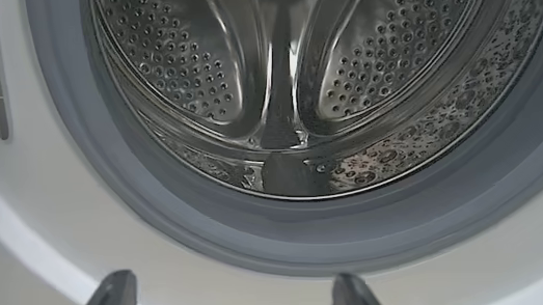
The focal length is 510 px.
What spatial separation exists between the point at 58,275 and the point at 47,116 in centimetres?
11.2

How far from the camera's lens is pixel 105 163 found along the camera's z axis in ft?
0.988

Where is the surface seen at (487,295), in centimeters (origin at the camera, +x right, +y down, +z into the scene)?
(15.4, 10.3, 37.0)

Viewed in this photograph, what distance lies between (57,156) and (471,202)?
0.259 meters

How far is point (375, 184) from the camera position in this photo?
37.0cm

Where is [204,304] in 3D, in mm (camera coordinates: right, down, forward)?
(-50, 112, 365)

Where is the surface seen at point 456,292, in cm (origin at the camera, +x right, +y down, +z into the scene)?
(13.2, 10.0, 36.9)

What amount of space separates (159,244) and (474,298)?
228mm

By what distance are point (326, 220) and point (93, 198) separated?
0.158 m

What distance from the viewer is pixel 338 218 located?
0.361 metres

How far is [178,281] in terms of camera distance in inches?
13.95

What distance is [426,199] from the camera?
0.348 meters

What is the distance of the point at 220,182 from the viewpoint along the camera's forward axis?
0.357 metres

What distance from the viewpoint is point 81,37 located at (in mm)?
267

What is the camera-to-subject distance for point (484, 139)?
13.46 inches

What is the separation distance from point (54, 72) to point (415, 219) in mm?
239

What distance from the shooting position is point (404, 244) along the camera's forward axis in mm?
344

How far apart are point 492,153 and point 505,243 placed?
65mm
